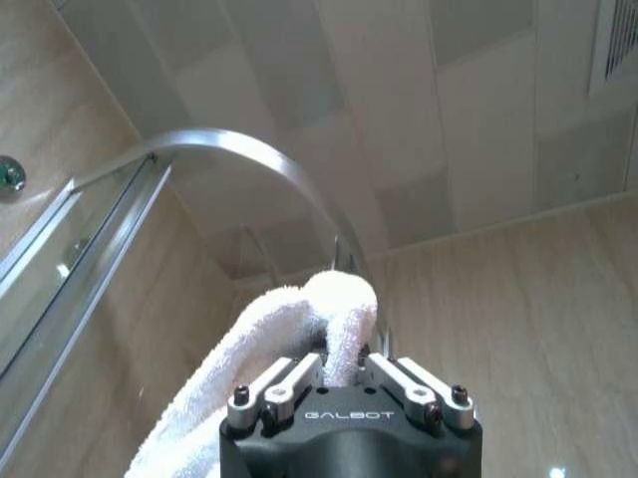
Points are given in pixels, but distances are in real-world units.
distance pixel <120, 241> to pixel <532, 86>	124 cm
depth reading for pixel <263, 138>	125 cm
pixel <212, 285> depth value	162 cm
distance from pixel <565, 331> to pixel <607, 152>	51 cm
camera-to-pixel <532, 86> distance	104 cm
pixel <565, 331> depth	103 cm
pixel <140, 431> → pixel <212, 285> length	59 cm
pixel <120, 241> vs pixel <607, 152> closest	Pixel <120, 241>
